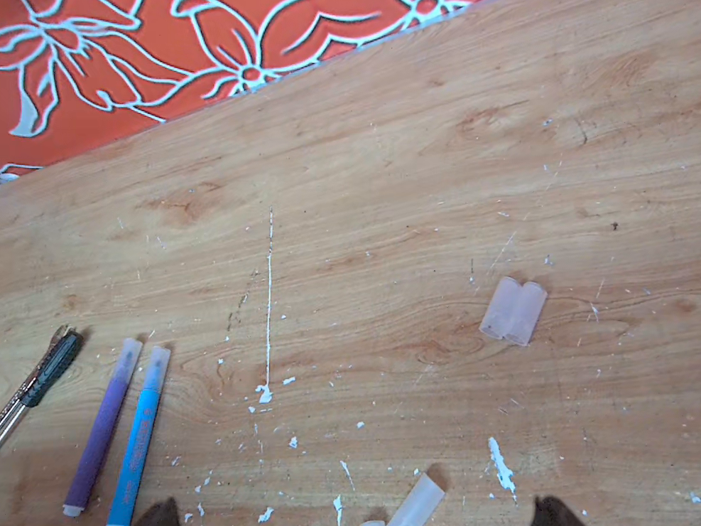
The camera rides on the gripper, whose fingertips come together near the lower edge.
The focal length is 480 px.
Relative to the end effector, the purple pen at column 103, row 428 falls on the left.
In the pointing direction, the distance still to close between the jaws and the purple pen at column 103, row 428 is 233 millimetres.
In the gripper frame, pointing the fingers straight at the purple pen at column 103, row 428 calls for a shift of 206 millimetres left and 215 millimetres down.
